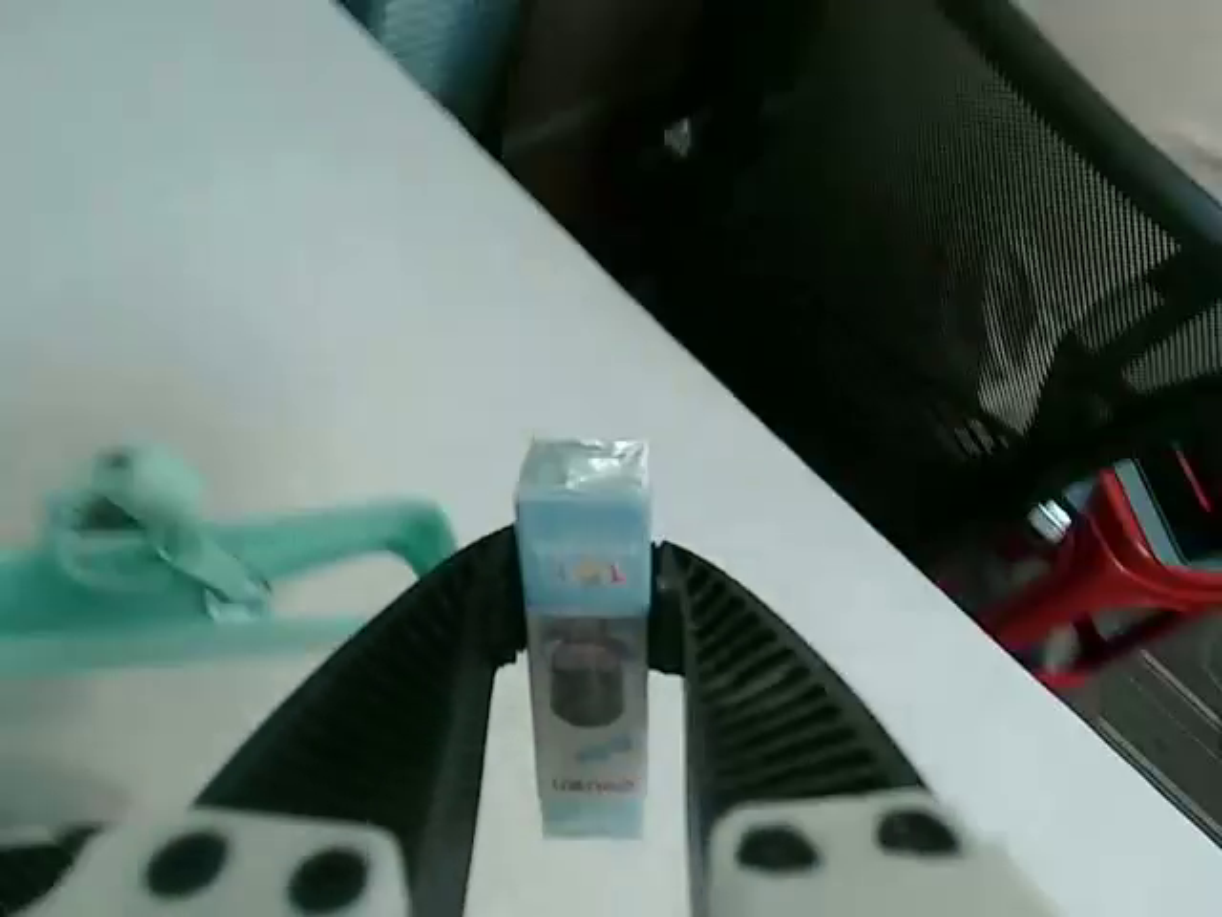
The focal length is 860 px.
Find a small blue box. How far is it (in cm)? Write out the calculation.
Pixel: (587, 669)
Opposite edges: (527, 639), (648, 639)
Size in the image = 648 - 527 = 121 px
True size ≈ 1.9 cm
Depth = focal length * true size / size in the image = 860 * 1.9 / 121 = 13.5 cm
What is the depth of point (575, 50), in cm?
108.3
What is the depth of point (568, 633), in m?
0.137
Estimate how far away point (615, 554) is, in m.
0.130
